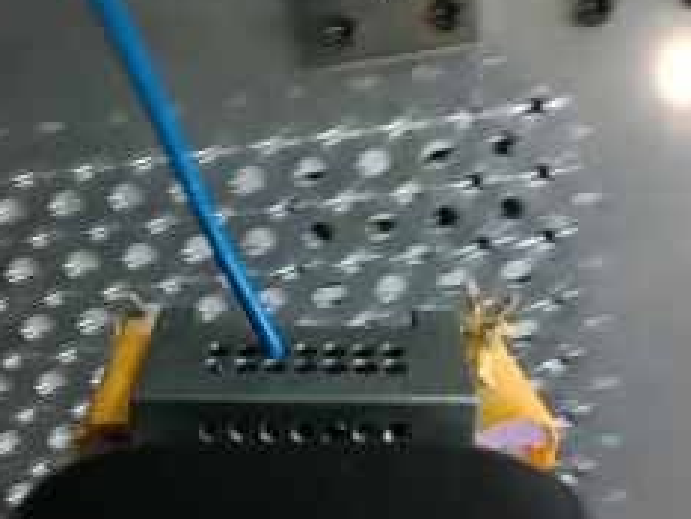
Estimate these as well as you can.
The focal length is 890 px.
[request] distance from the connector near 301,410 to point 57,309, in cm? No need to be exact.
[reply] ~23 cm.
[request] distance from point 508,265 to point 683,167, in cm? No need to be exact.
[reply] ~6 cm.
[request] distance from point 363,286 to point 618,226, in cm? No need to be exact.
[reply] ~9 cm.
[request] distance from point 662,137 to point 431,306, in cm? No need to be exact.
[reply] ~9 cm.
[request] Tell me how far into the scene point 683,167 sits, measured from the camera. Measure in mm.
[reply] ~297 mm.
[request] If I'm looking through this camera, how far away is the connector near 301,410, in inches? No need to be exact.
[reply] ~4 in.
